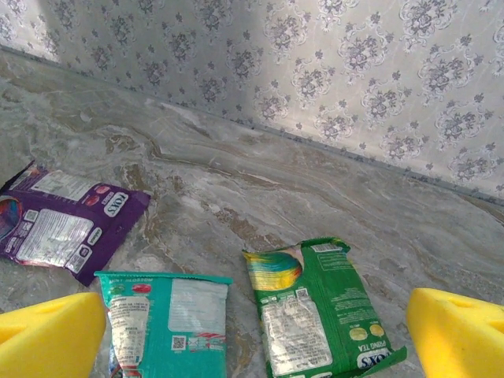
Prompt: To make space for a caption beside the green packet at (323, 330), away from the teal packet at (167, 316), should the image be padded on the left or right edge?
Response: right

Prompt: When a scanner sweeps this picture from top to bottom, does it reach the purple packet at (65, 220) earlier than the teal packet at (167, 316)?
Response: yes

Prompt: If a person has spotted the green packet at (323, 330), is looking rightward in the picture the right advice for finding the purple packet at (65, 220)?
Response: no

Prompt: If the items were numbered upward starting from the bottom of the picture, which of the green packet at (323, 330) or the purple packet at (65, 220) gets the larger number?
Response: the purple packet

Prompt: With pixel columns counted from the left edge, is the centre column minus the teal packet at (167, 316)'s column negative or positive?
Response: positive

